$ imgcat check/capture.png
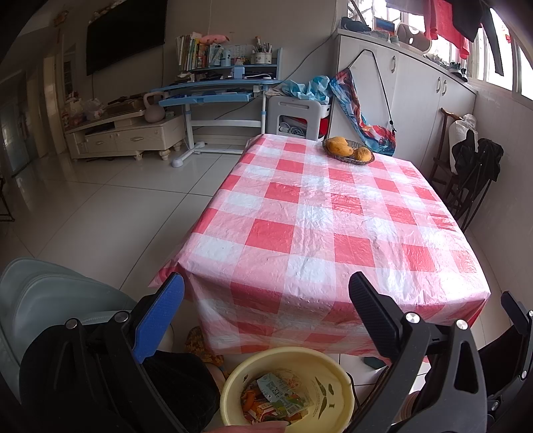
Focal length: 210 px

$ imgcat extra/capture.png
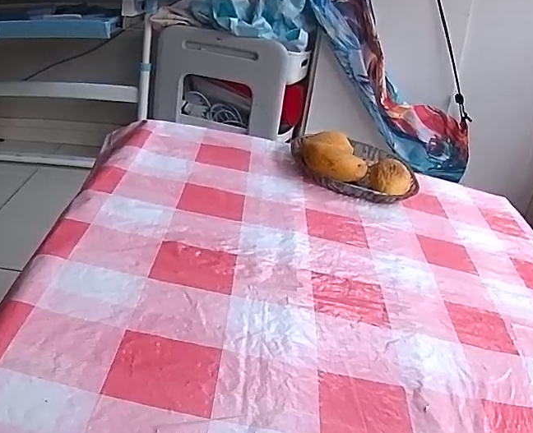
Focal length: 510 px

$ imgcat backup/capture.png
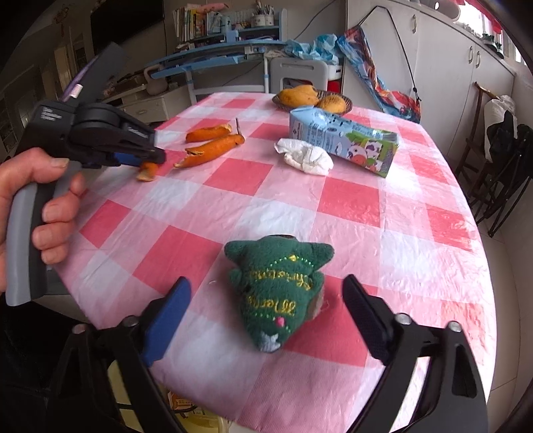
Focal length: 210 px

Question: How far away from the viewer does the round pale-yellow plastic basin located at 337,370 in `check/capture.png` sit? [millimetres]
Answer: 255

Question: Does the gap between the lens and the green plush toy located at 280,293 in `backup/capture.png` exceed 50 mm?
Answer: yep

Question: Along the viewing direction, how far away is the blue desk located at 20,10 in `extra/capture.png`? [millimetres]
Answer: 1013

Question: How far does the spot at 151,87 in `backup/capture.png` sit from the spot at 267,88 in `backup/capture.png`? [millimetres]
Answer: 860

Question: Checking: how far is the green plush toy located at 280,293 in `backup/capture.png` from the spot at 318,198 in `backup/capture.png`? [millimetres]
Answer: 102

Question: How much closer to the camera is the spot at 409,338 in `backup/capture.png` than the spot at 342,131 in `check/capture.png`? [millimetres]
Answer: 1151

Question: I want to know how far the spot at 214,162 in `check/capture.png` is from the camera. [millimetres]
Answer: 1384

